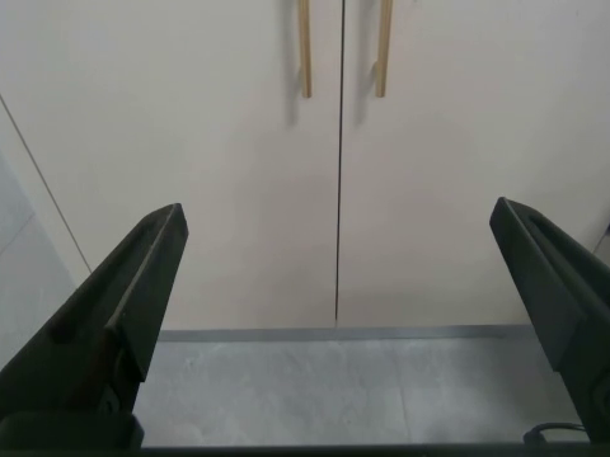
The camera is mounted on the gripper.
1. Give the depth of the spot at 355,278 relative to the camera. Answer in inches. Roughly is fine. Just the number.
27
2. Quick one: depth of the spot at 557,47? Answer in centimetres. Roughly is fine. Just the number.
45
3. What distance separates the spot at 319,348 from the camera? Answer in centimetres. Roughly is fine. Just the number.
87
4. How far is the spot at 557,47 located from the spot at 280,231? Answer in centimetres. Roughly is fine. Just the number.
42
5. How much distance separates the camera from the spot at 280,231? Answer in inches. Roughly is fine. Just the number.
25
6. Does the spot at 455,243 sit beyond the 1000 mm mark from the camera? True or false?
False
